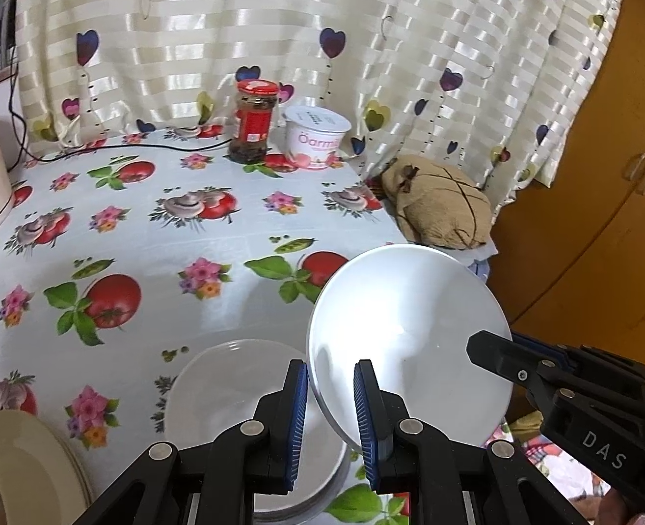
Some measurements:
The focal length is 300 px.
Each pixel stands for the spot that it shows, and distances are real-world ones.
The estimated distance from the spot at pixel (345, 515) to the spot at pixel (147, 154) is 57.5 centimeters.
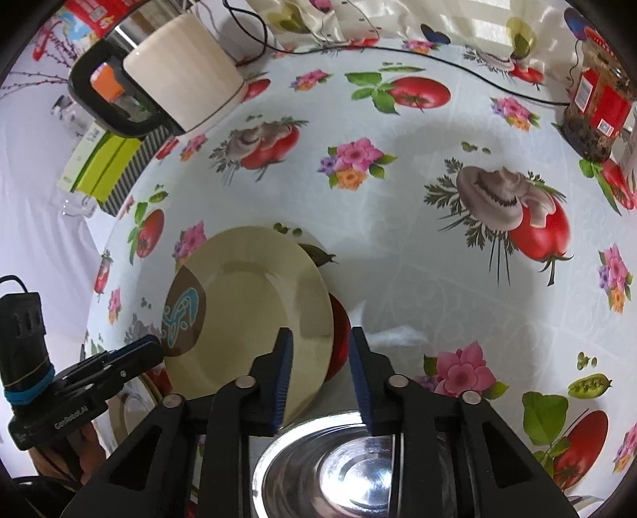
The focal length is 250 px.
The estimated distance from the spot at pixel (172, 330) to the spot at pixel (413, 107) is 29.0 centimeters.
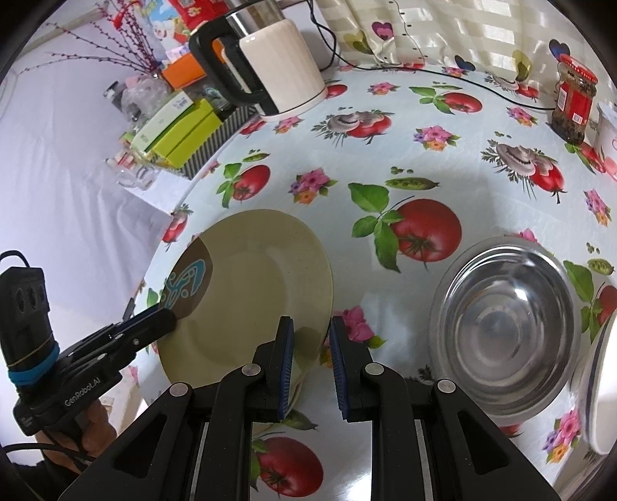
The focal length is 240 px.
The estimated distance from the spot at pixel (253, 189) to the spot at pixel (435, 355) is 29.2 centimeters.
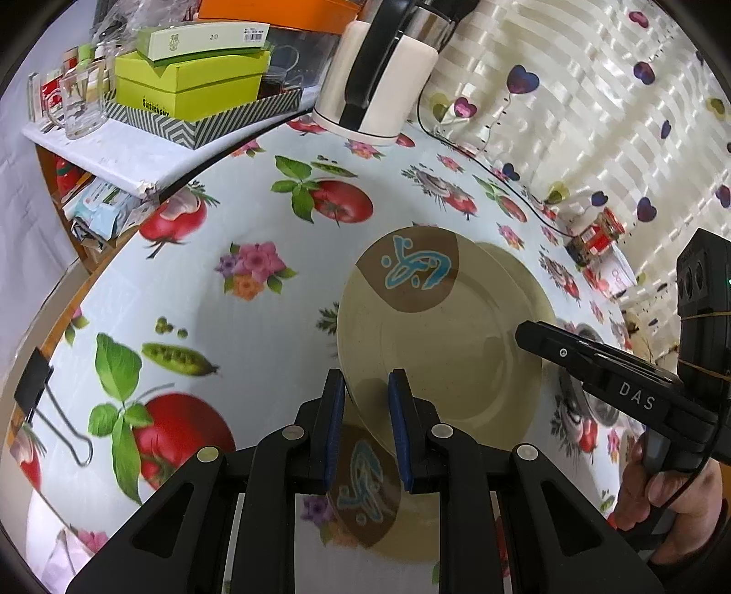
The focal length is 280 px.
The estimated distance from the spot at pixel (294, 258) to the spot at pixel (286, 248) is 1.1 centimeters.
